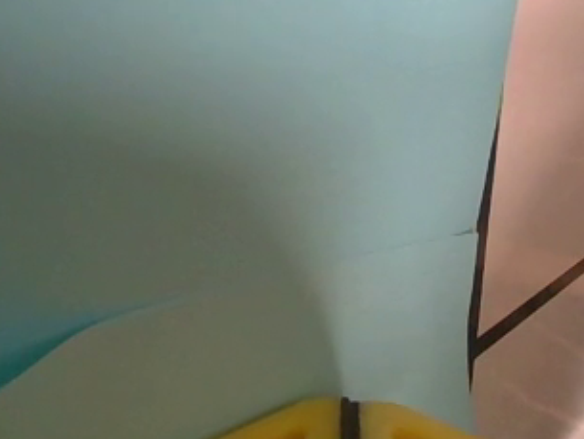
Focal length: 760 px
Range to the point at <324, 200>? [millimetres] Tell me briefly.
87 millimetres or so.

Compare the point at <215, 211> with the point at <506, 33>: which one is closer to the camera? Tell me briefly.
The point at <215, 211> is in front.

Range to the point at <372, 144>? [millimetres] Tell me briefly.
Close to 91 millimetres.

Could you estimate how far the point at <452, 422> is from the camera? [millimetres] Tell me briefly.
Close to 128 millimetres.

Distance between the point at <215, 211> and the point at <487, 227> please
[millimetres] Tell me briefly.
Approximately 60 millimetres.

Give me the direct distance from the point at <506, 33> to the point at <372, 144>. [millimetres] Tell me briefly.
Estimated: 33 millimetres.

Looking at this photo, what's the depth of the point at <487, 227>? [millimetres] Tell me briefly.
Estimated at 120 millimetres.

